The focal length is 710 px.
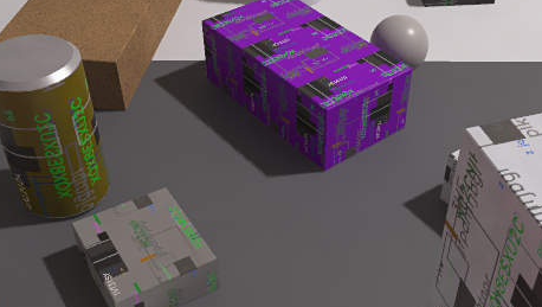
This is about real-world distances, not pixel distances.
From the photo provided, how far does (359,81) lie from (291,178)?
0.313ft

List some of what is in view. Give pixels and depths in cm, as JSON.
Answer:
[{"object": "can", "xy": [45, 123], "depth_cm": 48.7}]

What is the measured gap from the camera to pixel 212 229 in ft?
1.75

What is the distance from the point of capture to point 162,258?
0.47 meters

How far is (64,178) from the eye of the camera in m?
0.52

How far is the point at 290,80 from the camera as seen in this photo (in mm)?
571

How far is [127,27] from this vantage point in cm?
65.9

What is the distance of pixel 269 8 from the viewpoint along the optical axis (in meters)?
0.66

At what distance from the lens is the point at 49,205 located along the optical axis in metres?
0.53

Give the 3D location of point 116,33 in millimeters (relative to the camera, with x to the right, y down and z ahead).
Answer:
(-136, -106, 651)

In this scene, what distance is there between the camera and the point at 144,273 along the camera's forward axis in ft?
1.52

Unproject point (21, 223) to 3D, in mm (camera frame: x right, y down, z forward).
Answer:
(-184, 52, 543)
